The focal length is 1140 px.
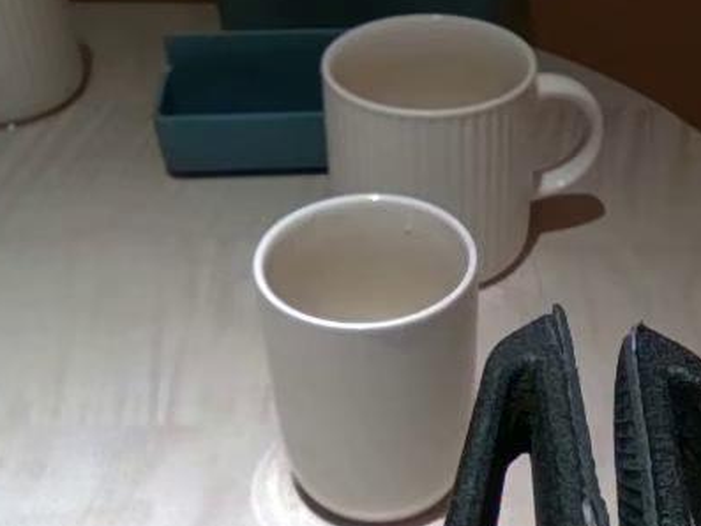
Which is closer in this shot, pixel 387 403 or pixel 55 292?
pixel 387 403

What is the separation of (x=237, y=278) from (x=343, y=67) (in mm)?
107

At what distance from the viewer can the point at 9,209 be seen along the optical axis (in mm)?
596

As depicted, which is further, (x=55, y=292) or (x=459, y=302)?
(x=55, y=292)

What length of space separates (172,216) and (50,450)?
163 mm

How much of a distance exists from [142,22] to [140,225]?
221 mm

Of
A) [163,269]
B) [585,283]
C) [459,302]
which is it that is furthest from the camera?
[163,269]

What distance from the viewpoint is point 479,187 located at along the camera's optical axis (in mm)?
475

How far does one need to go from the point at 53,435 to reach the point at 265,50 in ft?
0.812

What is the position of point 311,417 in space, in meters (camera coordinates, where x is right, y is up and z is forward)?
(-0.012, -0.050, 0.367)

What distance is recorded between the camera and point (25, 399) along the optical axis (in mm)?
479

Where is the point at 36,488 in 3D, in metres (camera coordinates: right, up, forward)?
(-0.117, -0.085, 0.439)

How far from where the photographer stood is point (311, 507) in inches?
16.35

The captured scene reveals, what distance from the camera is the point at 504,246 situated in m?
0.502

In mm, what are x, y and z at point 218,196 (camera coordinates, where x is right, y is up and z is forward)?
(-64, 32, 592)

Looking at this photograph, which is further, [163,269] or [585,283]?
[163,269]

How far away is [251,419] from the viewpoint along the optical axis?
0.459m

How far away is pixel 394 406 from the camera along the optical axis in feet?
1.141

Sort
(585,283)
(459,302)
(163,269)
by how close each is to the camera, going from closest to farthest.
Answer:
(459,302) → (585,283) → (163,269)

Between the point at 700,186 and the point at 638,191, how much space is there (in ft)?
0.102

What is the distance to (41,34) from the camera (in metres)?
0.647

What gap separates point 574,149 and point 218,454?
0.689 feet

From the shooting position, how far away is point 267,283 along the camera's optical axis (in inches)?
14.52
